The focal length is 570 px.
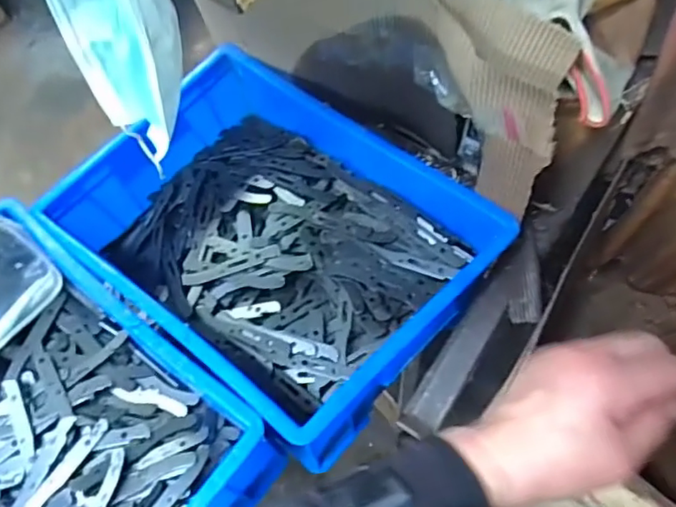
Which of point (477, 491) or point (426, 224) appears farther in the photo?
point (426, 224)

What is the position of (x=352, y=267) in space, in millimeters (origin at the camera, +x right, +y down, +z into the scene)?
(16, 15, 607)

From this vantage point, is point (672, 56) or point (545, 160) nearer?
point (672, 56)

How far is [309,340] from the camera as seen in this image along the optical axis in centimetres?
59.0

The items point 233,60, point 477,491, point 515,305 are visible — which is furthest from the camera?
point 233,60

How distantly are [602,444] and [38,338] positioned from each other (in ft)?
1.878

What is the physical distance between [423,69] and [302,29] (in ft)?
0.494

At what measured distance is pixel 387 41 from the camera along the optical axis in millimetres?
542

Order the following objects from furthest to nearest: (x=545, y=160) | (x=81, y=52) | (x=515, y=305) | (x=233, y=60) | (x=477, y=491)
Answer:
(x=233, y=60)
(x=515, y=305)
(x=545, y=160)
(x=81, y=52)
(x=477, y=491)

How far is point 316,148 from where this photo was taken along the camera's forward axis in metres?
0.695

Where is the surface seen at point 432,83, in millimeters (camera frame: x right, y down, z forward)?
(88, -158, 525)

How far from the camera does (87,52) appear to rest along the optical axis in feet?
1.389

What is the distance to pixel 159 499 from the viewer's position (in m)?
0.529

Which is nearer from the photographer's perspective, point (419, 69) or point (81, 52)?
point (81, 52)

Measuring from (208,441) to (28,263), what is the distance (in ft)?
0.881

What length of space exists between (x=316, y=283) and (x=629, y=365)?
370 mm

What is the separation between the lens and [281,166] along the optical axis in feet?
2.296

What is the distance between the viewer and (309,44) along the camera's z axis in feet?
1.956

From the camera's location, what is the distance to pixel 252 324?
2.014 feet

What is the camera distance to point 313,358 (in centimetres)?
58.0

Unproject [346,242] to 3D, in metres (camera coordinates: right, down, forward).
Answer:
(0.010, -0.012, 0.624)

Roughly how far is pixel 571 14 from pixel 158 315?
0.432 meters

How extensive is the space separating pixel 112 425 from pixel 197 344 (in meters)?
0.145
